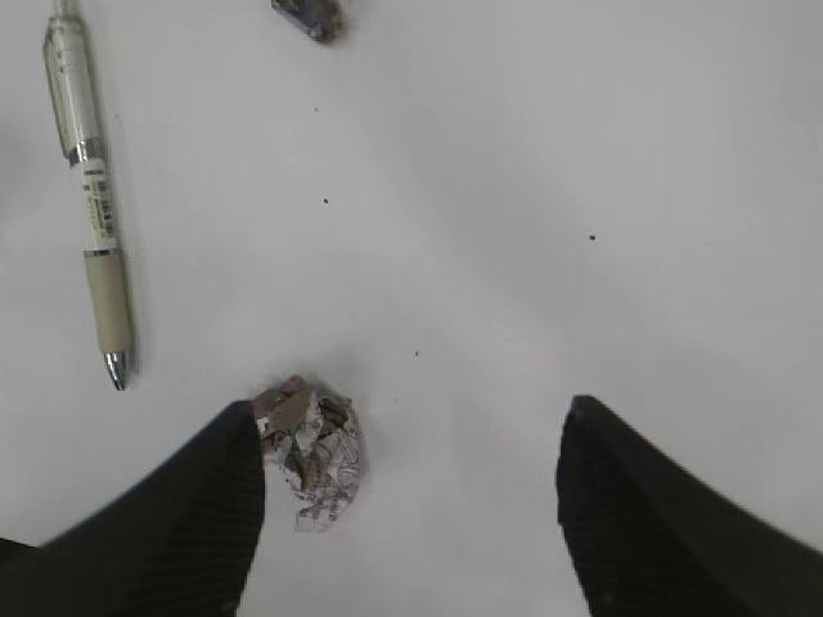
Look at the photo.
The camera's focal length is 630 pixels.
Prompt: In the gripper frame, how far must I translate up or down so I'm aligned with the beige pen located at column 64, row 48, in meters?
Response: It's 0.056m up in the gripper's frame.

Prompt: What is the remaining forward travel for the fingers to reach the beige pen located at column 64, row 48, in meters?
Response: 0.145m in the pointing direction.

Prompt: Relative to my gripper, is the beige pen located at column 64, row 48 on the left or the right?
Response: That's left.

